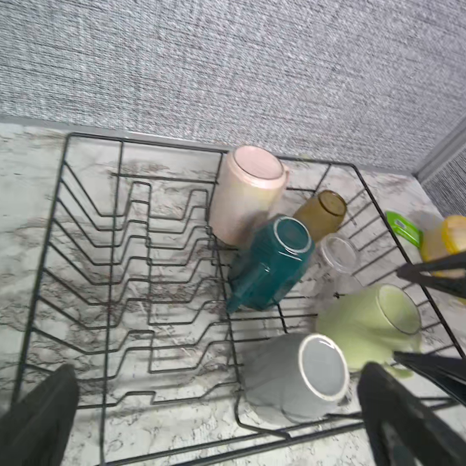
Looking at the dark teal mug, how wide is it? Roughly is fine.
~68 millimeters
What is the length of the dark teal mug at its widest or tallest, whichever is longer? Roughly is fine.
~127 millimeters
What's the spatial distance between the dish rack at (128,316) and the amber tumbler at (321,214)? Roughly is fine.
~294 millimeters
